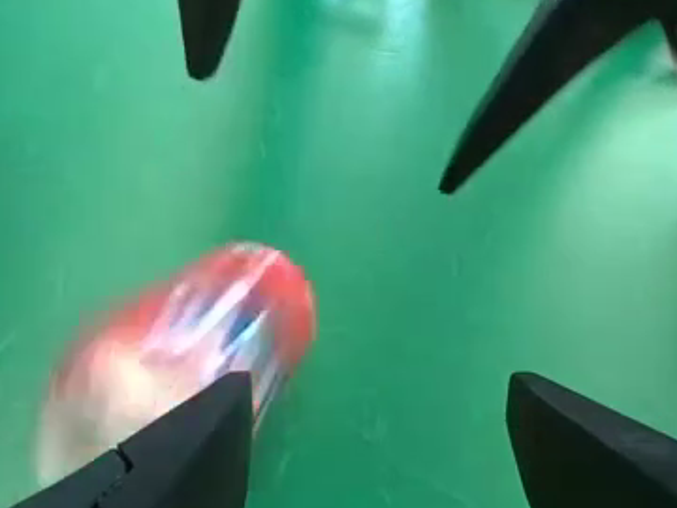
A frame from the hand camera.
remaining TCP advance to the can at (188, 343): 0.074 m
required lateral move for the can at (188, 343): left
